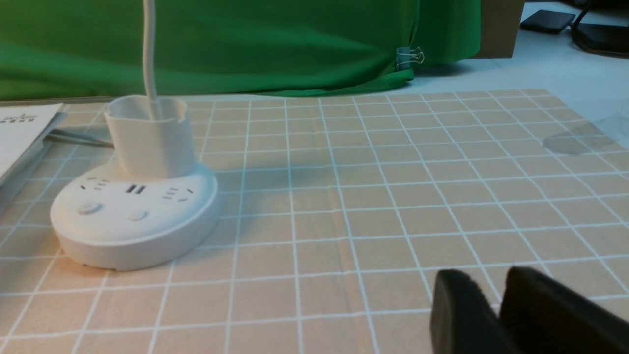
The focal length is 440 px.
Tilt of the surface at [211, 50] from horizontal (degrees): 85
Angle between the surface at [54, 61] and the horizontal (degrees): 50
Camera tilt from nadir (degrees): 56
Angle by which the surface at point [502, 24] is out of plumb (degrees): 2
